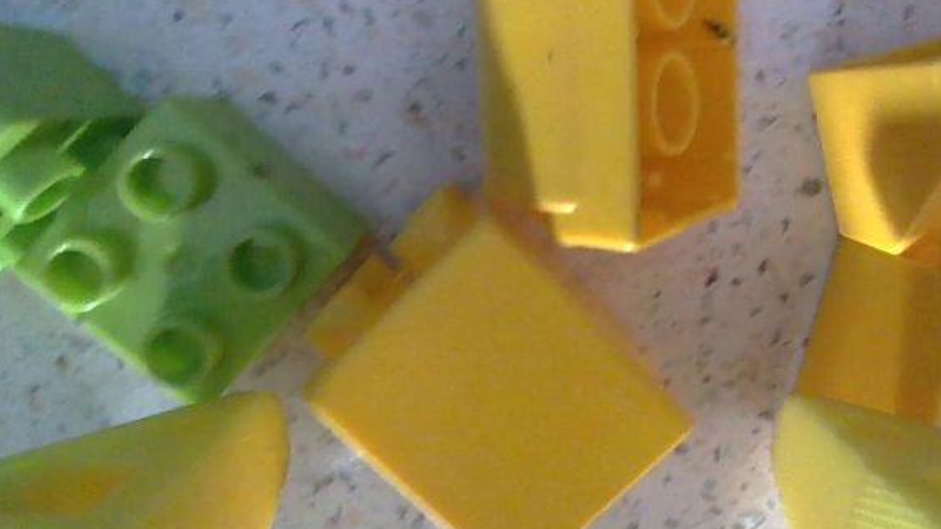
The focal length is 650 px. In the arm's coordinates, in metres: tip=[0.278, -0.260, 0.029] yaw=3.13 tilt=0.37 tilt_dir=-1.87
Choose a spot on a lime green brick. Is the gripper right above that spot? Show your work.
Lime green brick: at (189, 258)
Where the gripper would land: (527, 427)
Gap right in the image ≈ -0.045 m
Gap up in the image ≈ 0.026 m
Image right, in the arm's axes = (cos(yaw), sin(yaw)) = (cos(3.13), sin(3.13)) = (-1.000, 0.012)
Image up, in the arm's axes = (-sin(yaw), cos(yaw)) = (-0.012, -1.000)
Move = gap right × image right + gap up × image up = -0.045 × (-1.000, 0.012) + 0.026 × (-0.012, -1.000) = (0.045, -0.027) m
Goal = tip + move = (0.278, -0.260) + (0.045, -0.027) = (0.323, -0.287) m
Length of the move = √(0.045² + (-0.027)²) = 0.052 m
Lined up (within 0.02 m)? 0.052 ≥ 0.02, so no
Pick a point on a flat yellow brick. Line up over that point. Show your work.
Flat yellow brick: at (495, 415)
Where the gripper would land: (527, 427)
Gap right in the image ≈ -0.006 m
Gap up in the image ≈ 0.009 m
Image right, in the arm's axes = (cos(yaw), sin(yaw)) = (cos(3.13), sin(3.13)) = (-1.000, 0.012)
Image up, in the arm's axes = (-sin(yaw), cos(yaw)) = (-0.012, -1.000)
Move = gap right × image right + gap up × image up = -0.006 × (-1.000, 0.012) + 0.009 × (-0.012, -1.000) = (0.006, -0.009) m
Goal = tip + move = (0.278, -0.260) + (0.006, -0.009) = (0.284, -0.269) m
Length of the move = √(0.006² + (-0.009)²) = 0.011 m
Lined up before moving (within 0.02 m)? 0.011 < 0.02, so yes
